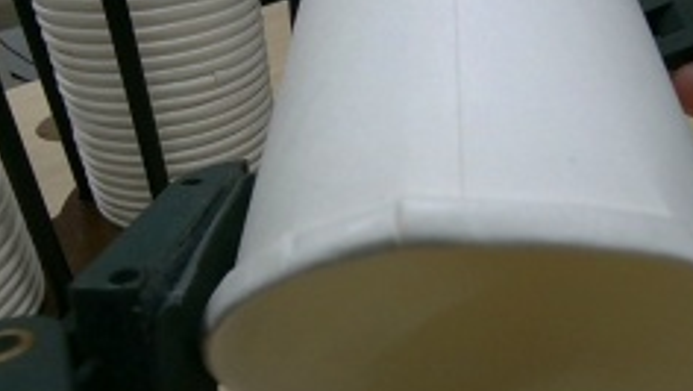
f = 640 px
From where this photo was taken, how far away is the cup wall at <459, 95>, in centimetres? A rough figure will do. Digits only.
6
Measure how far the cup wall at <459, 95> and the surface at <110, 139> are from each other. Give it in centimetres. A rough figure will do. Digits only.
19
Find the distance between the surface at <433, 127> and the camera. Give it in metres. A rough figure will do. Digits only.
0.06
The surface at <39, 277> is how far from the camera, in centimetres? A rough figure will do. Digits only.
22
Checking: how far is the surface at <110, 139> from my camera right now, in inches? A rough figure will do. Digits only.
9
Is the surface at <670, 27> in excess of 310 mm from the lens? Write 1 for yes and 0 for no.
0
